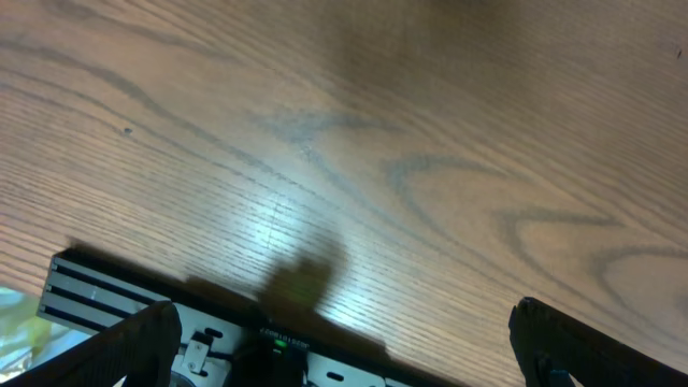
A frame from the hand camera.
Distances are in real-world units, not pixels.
What is the distance between point (454, 272) and point (29, 157), measured point to point?
=> 0.383 m.
Which of point (619, 261) and point (166, 352) is at the greater distance from the camera?
=> Point (619, 261).
Point (619, 261) from point (166, 352), distance?
=> 0.375 m.
What's the distance to point (595, 296) from the camera position?
=> 0.322 m.
Estimate the distance that separates point (459, 192) and point (595, 296).
=> 0.165 m.
Is point (29, 157) at less than 0.2 m from the camera? Write 1 for yes and 0 for no.
=> 0
What distance is point (459, 192) from the camera at?
=> 0.304 m.
